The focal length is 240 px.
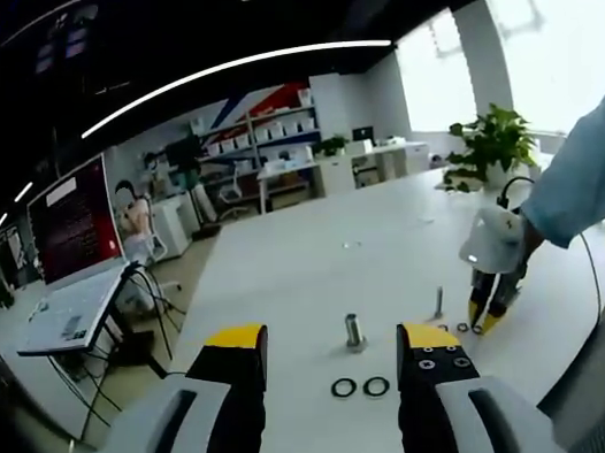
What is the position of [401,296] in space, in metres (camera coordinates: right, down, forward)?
(0.186, 0.134, 0.423)

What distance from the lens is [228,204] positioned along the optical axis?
4.73m

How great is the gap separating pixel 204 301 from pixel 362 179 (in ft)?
13.28

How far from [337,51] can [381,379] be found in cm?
566.5

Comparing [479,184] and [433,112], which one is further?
[433,112]

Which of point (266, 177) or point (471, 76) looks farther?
point (266, 177)

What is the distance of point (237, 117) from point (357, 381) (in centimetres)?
573.9

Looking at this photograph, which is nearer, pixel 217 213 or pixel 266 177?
pixel 266 177

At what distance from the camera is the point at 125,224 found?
1.88 metres

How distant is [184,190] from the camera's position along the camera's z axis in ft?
11.99

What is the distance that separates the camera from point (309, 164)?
120.88 inches

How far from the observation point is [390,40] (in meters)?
3.14

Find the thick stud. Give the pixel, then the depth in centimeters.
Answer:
[352, 331], 32.8 centimeters

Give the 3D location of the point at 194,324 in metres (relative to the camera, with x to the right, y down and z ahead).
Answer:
(-0.251, 0.224, 0.489)

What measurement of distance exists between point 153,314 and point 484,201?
108.82 inches

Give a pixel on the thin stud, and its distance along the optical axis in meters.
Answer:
(438, 304), 0.336 meters

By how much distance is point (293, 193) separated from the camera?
4.86 metres

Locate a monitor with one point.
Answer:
(75, 238)

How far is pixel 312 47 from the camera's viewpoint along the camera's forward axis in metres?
3.36

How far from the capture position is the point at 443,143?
306.1cm
